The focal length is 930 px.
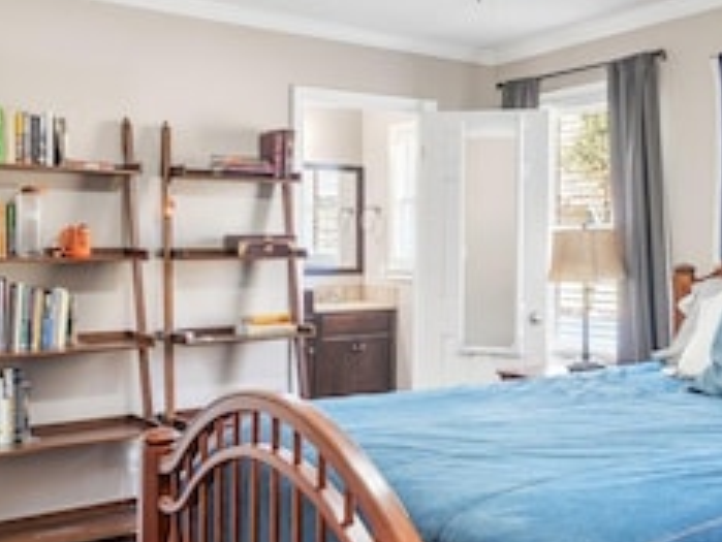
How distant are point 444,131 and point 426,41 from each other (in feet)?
1.90

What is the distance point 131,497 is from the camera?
177 inches

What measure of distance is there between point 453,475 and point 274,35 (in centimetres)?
341

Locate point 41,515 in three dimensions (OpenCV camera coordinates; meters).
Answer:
(-1.31, 1.05, 4.31)

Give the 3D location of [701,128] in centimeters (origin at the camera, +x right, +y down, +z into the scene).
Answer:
(157, -66, 403)

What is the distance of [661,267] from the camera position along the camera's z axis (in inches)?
163

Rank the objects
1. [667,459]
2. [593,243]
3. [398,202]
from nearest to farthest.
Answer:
[667,459], [593,243], [398,202]

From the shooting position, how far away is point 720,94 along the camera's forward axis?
3.92m

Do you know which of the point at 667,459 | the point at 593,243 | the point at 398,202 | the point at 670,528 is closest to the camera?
the point at 670,528

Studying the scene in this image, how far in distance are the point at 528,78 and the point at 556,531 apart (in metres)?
3.90

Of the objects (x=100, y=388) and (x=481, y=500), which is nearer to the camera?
(x=481, y=500)

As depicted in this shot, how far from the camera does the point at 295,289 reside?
188 inches

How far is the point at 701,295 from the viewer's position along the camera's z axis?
11.6 ft

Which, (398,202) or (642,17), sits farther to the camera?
(398,202)

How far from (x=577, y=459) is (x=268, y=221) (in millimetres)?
3077

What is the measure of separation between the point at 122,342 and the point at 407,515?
9.20ft

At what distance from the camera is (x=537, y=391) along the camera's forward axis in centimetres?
301

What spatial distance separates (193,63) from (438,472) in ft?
10.5

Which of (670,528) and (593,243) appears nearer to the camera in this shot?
(670,528)

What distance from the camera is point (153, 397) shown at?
15.0 feet

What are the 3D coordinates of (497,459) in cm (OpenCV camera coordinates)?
(31, 42, 205)

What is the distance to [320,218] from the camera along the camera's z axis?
21.5 ft

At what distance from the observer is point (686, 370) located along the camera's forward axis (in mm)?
3199
